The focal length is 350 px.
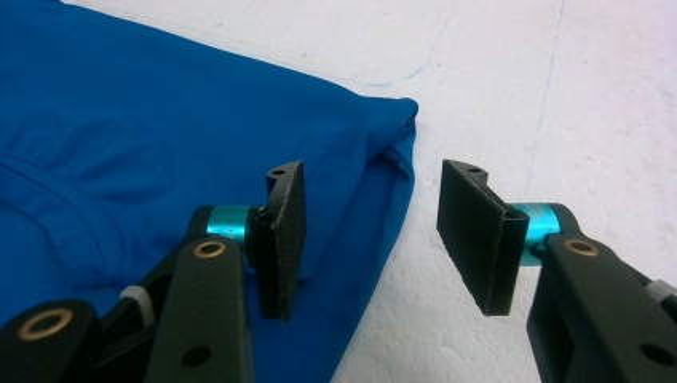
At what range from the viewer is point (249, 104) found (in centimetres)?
19.1

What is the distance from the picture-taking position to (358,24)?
0.246 m

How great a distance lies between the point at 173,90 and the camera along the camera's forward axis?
0.665 feet

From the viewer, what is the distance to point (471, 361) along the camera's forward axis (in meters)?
0.121

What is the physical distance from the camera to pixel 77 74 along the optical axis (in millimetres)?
218

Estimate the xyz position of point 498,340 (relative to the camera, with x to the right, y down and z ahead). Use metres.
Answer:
(0.058, 0.054, 0.125)

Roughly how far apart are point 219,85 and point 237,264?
0.164m

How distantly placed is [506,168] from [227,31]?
8.18 inches

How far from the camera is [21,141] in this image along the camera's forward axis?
0.615 feet

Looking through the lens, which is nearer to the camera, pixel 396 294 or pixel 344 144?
pixel 396 294

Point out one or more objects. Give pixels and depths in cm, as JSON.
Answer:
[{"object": "cloth", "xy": [144, 126], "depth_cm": 18.9}]

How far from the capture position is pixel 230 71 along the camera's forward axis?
0.210 metres

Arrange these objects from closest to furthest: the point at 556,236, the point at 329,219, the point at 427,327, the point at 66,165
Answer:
1. the point at 556,236
2. the point at 427,327
3. the point at 329,219
4. the point at 66,165

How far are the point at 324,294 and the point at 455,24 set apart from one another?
0.210m

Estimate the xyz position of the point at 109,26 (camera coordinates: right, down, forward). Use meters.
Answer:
(-0.154, -0.111, 0.232)

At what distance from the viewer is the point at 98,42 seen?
22.8cm

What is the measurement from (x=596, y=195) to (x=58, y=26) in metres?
0.332

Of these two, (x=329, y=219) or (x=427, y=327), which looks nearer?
(x=427, y=327)
